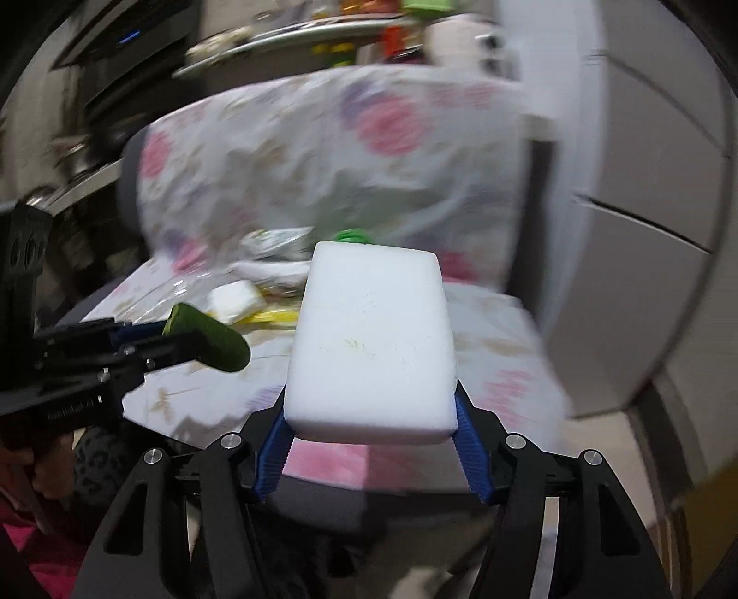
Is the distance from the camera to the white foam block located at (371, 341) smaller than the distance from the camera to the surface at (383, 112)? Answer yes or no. Yes
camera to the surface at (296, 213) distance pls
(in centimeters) 44.3 cm
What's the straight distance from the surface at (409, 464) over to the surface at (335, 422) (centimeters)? 12.2 cm
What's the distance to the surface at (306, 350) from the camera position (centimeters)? 10.8 cm
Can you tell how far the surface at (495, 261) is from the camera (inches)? 16.6 in
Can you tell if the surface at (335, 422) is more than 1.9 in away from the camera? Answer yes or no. Yes
